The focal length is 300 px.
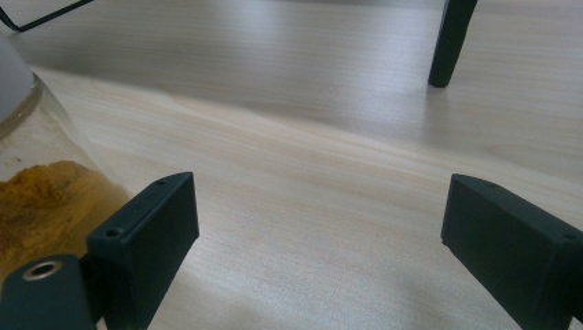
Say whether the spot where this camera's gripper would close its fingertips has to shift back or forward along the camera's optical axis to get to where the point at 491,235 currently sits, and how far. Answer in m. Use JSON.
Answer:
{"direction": "back", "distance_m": 0.031}

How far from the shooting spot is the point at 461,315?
142 mm

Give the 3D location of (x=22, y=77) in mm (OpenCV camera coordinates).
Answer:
(-75, -24, 83)

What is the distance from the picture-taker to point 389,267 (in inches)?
6.38

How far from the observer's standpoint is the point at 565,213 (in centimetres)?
17.5

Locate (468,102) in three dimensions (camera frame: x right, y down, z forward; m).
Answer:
(0.153, -0.054, 0.257)

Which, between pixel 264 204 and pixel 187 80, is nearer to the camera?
pixel 264 204

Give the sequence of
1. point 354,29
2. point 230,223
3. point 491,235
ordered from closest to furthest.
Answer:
point 491,235, point 230,223, point 354,29

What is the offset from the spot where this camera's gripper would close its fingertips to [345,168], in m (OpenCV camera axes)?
(0.031, -0.004, 0.106)

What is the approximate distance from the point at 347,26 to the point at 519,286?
14.72 inches

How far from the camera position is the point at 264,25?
41.0 cm

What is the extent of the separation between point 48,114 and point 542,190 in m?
0.257

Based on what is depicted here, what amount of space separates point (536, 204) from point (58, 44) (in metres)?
0.581

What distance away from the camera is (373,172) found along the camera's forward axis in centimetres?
21.3

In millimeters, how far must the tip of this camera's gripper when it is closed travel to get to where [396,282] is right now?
84

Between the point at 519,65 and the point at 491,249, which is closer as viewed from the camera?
the point at 491,249

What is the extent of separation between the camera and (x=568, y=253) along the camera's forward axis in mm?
63

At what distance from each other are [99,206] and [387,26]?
1.228 ft

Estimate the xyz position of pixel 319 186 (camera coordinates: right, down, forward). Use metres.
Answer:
(0.020, 0.015, 0.209)

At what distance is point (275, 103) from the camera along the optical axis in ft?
0.925

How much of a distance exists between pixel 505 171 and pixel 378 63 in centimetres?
16.4

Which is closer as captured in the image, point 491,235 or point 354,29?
point 491,235

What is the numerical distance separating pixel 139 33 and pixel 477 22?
45.3cm

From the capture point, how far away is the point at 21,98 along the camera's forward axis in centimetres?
8.2

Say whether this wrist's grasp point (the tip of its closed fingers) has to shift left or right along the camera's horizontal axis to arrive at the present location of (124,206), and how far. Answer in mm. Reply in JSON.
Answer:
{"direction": "left", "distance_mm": 51}

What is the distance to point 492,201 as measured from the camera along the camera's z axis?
0.262 ft

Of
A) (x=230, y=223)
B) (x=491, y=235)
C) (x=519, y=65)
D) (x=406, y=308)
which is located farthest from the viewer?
(x=519, y=65)
